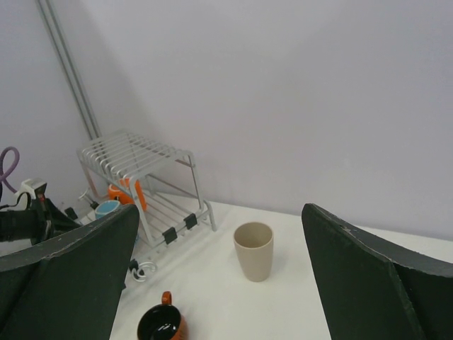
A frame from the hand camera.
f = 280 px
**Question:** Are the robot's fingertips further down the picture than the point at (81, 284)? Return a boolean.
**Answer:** False.

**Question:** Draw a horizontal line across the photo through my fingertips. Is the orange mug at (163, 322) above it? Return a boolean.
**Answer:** False.

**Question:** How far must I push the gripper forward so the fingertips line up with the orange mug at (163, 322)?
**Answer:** Around 2.8 centimetres forward.

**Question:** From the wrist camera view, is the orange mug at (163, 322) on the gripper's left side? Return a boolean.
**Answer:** true

